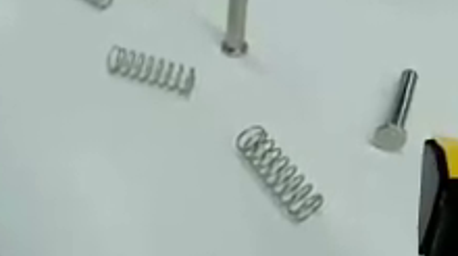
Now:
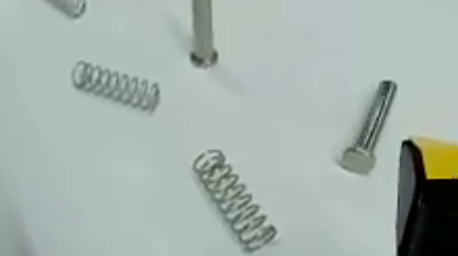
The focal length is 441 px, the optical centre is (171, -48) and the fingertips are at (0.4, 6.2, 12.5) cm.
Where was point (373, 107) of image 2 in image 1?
[400, 90]
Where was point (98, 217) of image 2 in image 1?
[142, 192]
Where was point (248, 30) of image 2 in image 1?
[275, 24]
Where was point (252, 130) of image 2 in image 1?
[287, 110]
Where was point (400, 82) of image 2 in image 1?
[418, 72]
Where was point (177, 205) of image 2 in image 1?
[216, 180]
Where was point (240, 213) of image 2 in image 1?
[286, 184]
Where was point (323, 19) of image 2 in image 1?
[343, 18]
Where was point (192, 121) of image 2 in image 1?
[227, 103]
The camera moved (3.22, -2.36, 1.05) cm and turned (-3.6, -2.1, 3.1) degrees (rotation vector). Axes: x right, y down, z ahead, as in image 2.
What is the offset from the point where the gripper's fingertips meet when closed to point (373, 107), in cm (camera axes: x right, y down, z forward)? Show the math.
Match in image 1: (400, 90)
Lens distortion: significant, but it mostly cancels in the depth
Without the rotation = (400, 90) rotated by (3.6, 2.1, -3.1) degrees = (423, 50)
Disparity in y = 50 - 107 = -57 px
Pixels from centre = 50 - (-48) = 98 px
Depth = (focal length × move down - pixels from centre × move ahead) / disparity = (441 × (-2.36) - 98 × 1.05) / (-57) = (-1040.76 - 102.9) / (-57) = -1143.66 / (-57) = 20.1 cm
Right of the camera ≈ 10.5 cm
Down from the camera ≈ 8.0 cm
Offset = (right, down, depth) - fingertips = (10.5, 8.0, 20.1) - (0.4, 6.2, 12.5) = (10.1, 1.8, 7.6) cm
Would the fingertips close on that exact spot? no
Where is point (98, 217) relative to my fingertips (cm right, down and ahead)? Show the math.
Match in image 1: (142, 192)
Lens distortion: too large to triangulate
Depth by eye ≈ 17.1 cm
Right of the camera ≈ -3.3 cm
Down from the camera ≈ 12.0 cm
Offset = (right, down, depth) - fingertips = (-3.3, 12.0, 17.1) - (0.4, 6.2, 12.5) = (-3.7, 5.8, 4.6) cm
Would the fingertips close on that exact spot? no
